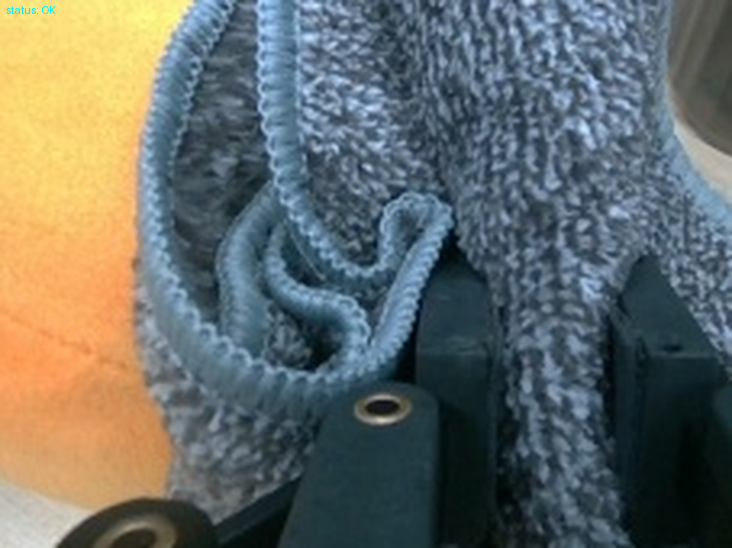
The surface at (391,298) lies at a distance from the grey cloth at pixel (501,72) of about three centimetres.
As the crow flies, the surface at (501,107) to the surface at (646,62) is two centimetres.
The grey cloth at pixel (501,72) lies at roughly nine centimetres from the camera.
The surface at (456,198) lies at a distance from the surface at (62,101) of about seven centimetres.
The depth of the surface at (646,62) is nine centimetres.
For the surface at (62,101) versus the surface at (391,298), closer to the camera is the surface at (391,298).
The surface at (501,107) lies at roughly nine centimetres from the camera.
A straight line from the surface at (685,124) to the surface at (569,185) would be fifteen centimetres long.
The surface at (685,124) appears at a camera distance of twenty-one centimetres.
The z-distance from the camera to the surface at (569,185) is eight centimetres.
